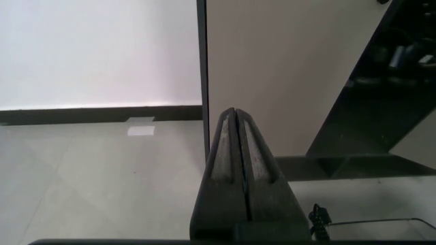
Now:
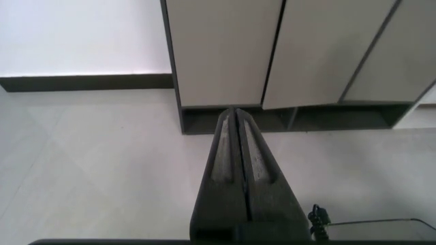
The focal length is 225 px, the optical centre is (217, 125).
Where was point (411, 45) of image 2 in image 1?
out of view
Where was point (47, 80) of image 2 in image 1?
[50, 113]
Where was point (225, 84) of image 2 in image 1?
[268, 139]
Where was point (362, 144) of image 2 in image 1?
[422, 197]
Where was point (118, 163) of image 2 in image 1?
[134, 224]
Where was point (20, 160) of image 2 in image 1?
[17, 220]
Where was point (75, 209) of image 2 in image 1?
out of view
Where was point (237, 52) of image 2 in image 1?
[290, 108]
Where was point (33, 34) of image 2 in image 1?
[32, 65]
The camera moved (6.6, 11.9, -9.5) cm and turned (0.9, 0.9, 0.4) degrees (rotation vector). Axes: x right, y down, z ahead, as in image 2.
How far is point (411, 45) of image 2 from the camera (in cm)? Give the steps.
In image 1: out of view, so can't triangulate
Depth by eye ≈ 40.4 cm
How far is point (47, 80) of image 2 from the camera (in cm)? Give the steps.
In image 1: (50, 113)
Lens distortion: small
Corrected for the turn = (50, 113) rotated by (-0.9, -0.9, -0.4) degrees = (45, 118)
Disparity in y = 118 - 80 = 38 px
Pixels from centre = 118 - 125 = -7 px
Depth = (focal length * move down - pixels from centre * move ahead) / disparity = (225 * 11.9 - (-7) * (-9.5)) / 38 = (2677.5 - 66.5) / 38 = 2611 / 38 = 68.7 cm
